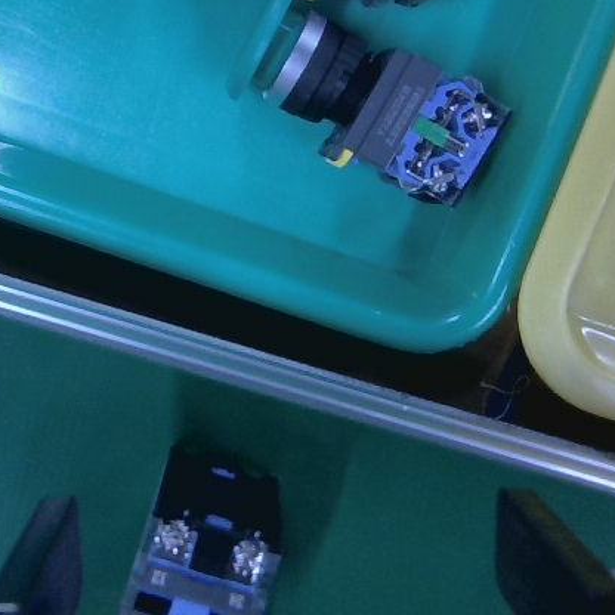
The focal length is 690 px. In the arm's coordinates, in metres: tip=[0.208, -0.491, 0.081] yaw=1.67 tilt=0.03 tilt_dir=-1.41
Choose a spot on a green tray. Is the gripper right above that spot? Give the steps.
Green tray: pixel (24, 61)
Spot straight below the gripper: (280, 481)
Gap right in the image ≈ -0.080 m
Gap up in the image ≈ 0.116 m
Image right, in the arm's axes = (cos(yaw), sin(yaw)) = (cos(1.67), sin(1.67)) = (-0.099, 0.995)
Image up, in the arm's axes = (-sin(yaw), cos(yaw)) = (-0.995, -0.099)
Move = gap right * image right + gap up * image up = -0.080 * (-0.099, 0.995) + 0.116 * (-0.995, -0.099) = (-0.108, -0.091) m
Target = tip + move = (0.208, -0.491) + (-0.108, -0.091) = (0.100, -0.582) m
Length of the move = sqrt((-0.108)^2 + (-0.091)^2) = 0.141 m
Lined up (within 0.02 m)? 0.141 >= 0.02, so no
